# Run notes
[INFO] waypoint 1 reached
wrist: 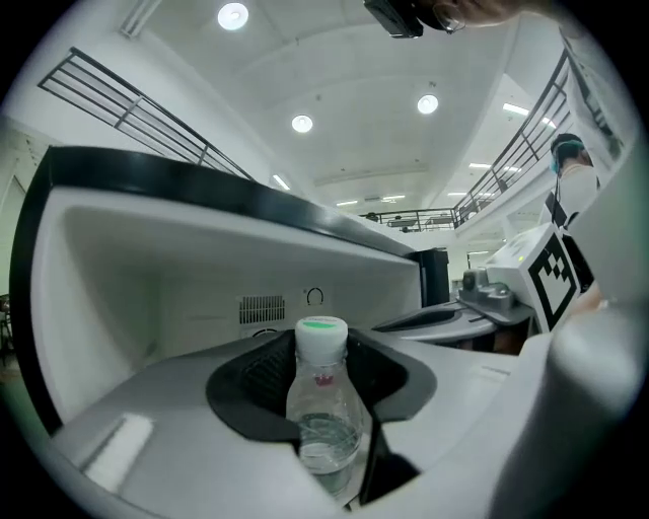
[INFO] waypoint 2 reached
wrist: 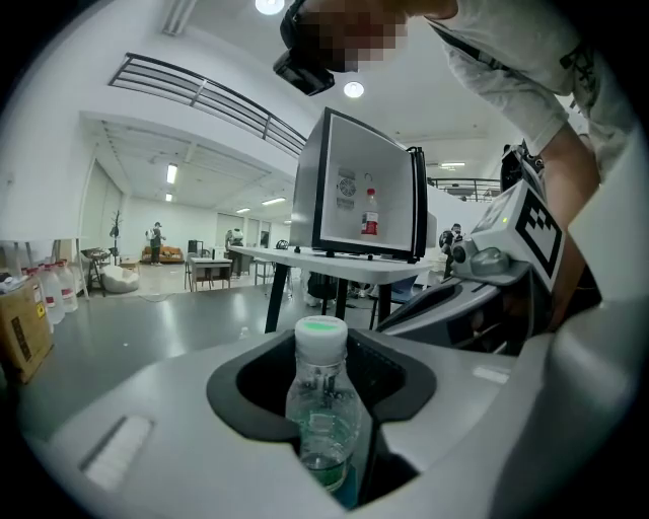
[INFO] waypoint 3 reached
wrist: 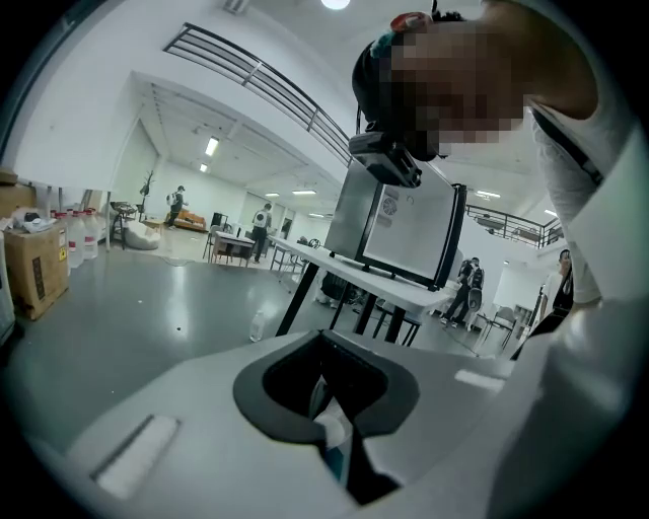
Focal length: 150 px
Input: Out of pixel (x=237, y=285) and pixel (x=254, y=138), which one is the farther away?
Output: pixel (x=254, y=138)
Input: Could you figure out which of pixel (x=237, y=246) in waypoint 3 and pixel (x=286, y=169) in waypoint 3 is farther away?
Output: pixel (x=286, y=169) in waypoint 3
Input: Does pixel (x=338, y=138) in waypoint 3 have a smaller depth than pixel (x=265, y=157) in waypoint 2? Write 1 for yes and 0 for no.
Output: 0
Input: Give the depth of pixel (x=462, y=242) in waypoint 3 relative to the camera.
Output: 373 cm
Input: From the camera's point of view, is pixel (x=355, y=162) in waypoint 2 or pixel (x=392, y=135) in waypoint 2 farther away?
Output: pixel (x=392, y=135) in waypoint 2
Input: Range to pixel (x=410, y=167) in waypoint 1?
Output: 574 cm
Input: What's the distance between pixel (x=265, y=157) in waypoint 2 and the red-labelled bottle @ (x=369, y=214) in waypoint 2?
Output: 337 cm
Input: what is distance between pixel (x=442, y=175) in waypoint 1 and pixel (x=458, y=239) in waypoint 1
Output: 331 cm
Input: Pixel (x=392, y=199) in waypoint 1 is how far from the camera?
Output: 831 cm
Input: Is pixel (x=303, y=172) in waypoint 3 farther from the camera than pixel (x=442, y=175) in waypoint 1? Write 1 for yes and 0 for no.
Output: 0
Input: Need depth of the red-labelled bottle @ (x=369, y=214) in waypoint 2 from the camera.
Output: 61 cm
